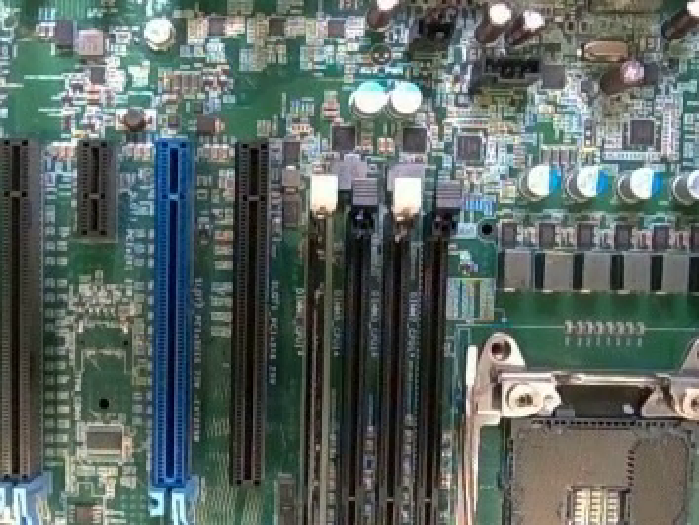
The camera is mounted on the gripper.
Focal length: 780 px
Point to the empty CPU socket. 595,488
